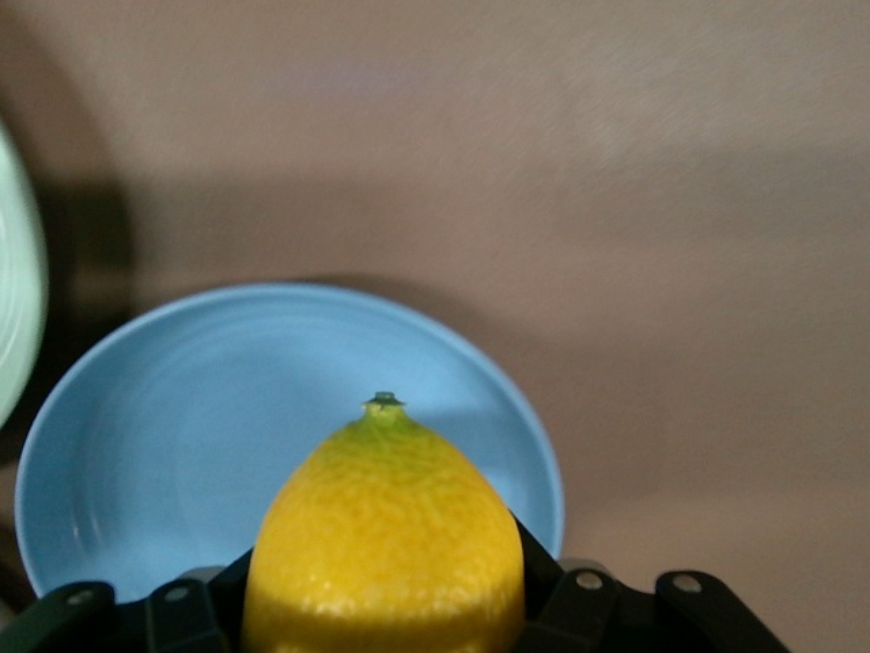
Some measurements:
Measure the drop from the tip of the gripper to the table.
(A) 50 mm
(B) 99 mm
(A)
